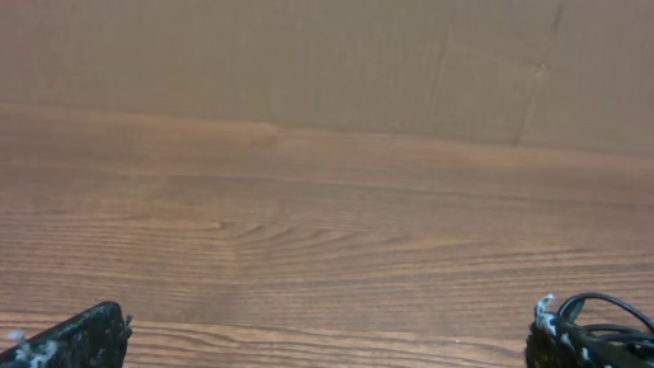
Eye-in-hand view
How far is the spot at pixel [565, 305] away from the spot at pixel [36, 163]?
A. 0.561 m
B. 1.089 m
A.
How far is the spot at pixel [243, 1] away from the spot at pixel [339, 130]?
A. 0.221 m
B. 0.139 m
A.
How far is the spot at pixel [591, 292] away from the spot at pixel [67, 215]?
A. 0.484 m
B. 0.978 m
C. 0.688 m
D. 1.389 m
A.
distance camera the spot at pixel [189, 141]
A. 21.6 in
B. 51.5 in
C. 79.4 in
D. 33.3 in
A.
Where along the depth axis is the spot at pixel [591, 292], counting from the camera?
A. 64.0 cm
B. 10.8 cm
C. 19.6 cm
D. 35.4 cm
D.
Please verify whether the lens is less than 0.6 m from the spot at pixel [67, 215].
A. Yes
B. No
A.
